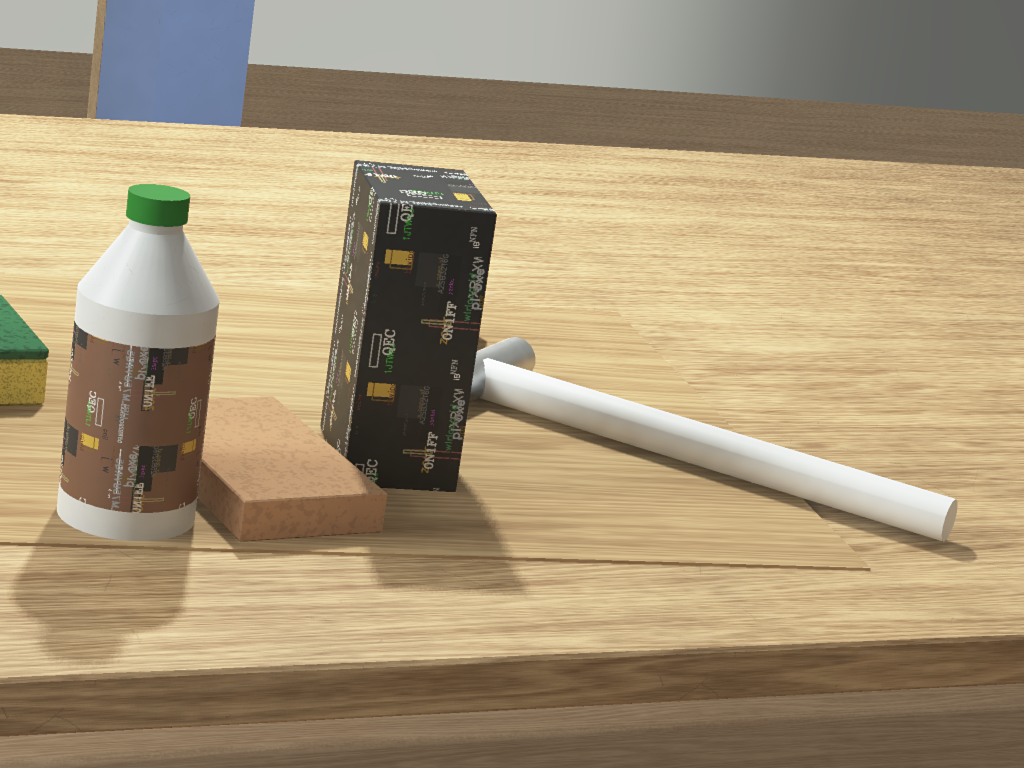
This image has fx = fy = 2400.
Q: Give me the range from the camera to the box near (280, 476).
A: Measured from the camera, the box near (280, 476) is 1.23 m away.
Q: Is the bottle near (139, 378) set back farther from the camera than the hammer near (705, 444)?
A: no
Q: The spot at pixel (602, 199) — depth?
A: The picture puts the spot at pixel (602, 199) at a depth of 2.03 m.
